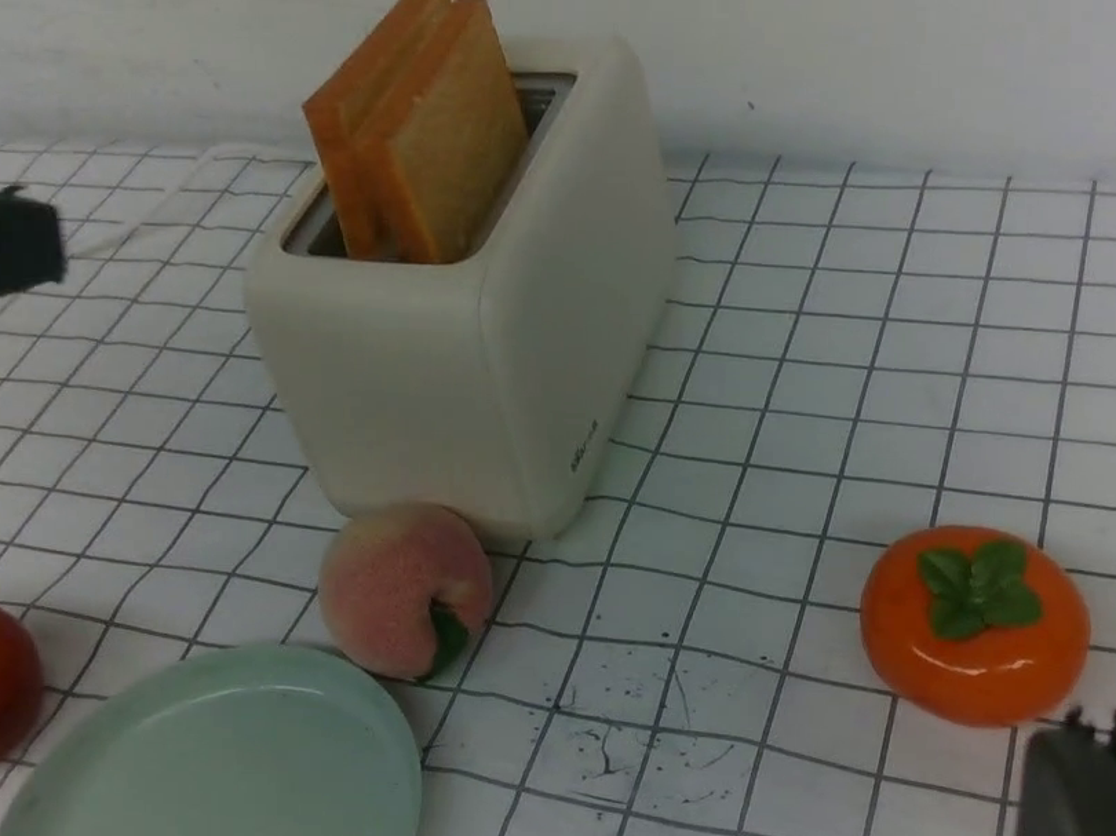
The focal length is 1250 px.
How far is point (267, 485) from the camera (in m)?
0.68
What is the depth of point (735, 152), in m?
0.81
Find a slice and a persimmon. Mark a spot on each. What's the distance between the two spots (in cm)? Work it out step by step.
Slice: pixel (441, 135), depth ≈ 51.6 cm
Persimmon: pixel (974, 610), depth ≈ 47.9 cm
Difference in the image plane ≈ 28.5 cm
Depth difference = 51.6 - 47.9 = 3.7 cm
Distance = √(difference in the image plane² + depth difference²) = √(28.5² + 3.7²) = 28.7 cm
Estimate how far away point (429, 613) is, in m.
0.54
